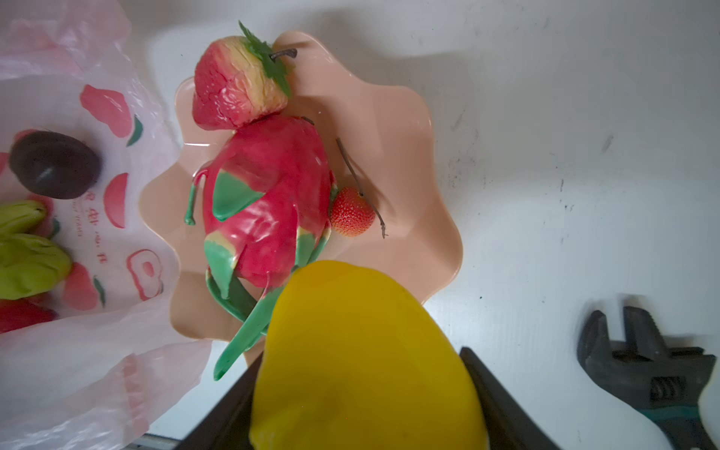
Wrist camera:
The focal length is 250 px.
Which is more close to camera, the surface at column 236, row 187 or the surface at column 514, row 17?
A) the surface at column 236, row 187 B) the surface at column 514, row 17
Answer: A) the surface at column 236, row 187
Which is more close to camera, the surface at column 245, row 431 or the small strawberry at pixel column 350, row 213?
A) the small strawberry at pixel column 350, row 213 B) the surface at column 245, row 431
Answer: B) the surface at column 245, row 431
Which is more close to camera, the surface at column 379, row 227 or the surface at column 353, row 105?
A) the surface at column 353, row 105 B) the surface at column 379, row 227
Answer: A) the surface at column 353, row 105
